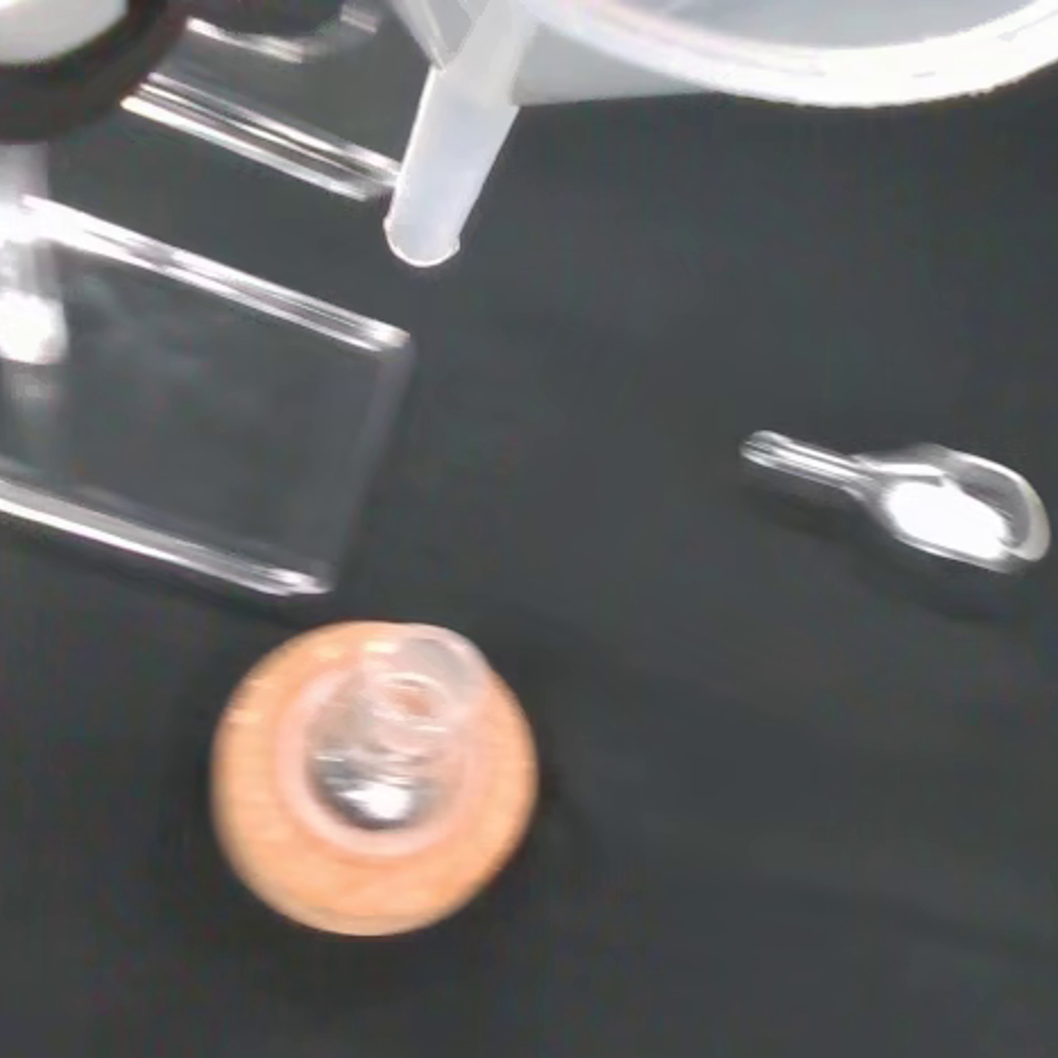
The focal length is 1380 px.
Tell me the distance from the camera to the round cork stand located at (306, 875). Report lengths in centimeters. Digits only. 34.3
